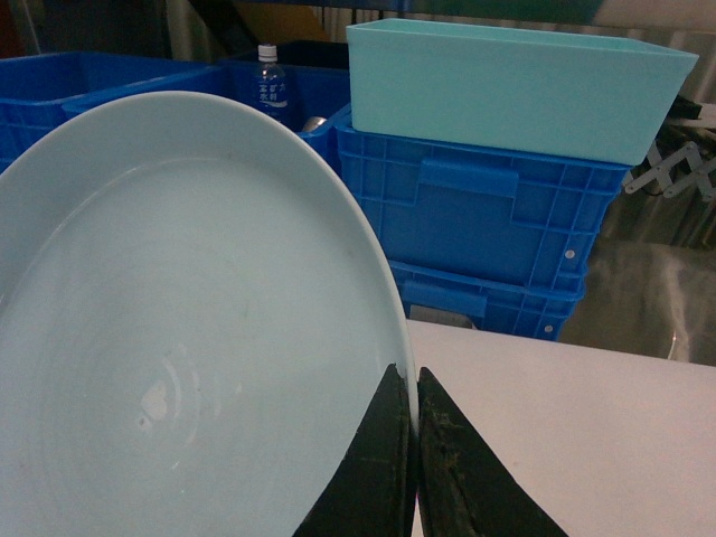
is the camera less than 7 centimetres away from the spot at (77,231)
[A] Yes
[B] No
[B]
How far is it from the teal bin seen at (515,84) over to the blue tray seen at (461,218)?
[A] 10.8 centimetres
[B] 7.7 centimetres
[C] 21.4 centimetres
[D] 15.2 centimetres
[D]
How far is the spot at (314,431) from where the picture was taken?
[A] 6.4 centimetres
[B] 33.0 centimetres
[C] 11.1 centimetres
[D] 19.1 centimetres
[C]
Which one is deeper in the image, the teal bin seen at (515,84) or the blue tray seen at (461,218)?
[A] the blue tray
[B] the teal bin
[A]
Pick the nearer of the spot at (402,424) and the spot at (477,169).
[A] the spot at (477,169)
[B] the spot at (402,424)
[B]
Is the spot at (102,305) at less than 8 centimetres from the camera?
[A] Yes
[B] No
[B]
